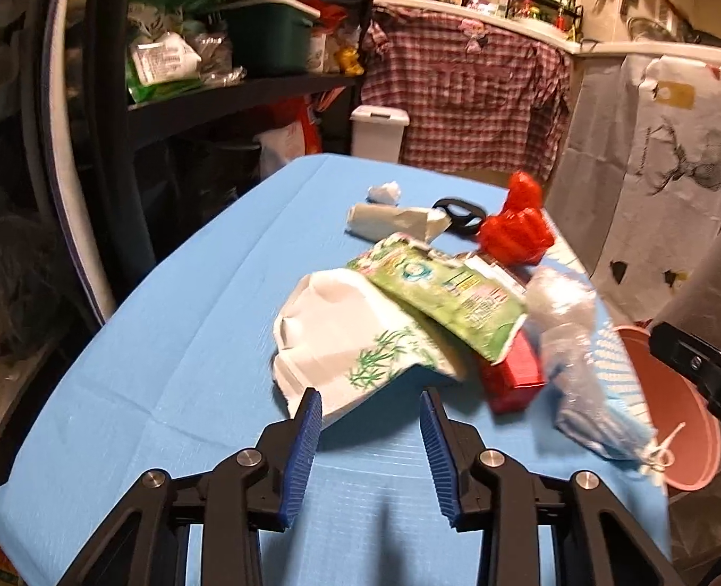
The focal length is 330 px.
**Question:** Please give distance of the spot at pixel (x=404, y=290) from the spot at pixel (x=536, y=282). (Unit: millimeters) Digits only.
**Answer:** 106

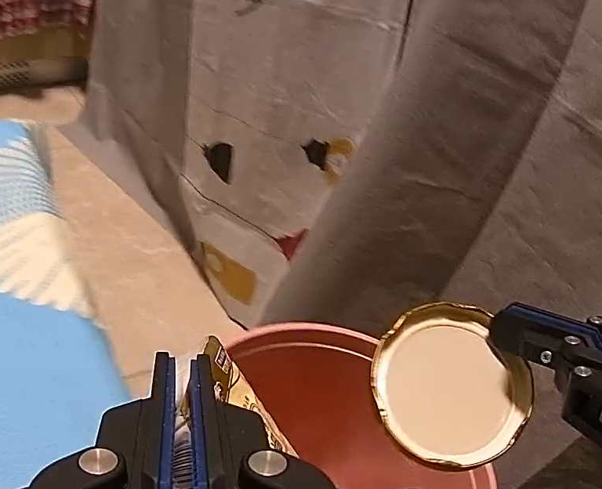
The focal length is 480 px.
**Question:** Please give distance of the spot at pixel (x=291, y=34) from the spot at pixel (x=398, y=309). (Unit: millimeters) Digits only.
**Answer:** 300

